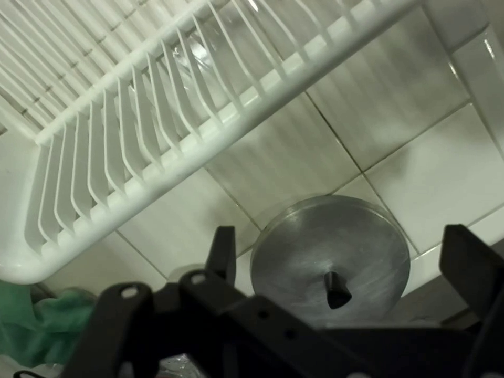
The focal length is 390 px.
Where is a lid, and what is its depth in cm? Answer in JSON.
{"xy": [297, 258], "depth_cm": 35.8}
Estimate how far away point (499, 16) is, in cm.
114.3
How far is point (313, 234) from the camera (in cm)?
34.8
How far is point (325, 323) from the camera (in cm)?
38.9
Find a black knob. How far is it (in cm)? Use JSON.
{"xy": [337, 294], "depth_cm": 33.3}
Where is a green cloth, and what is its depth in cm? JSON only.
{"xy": [9, 310], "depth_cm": 37.3}
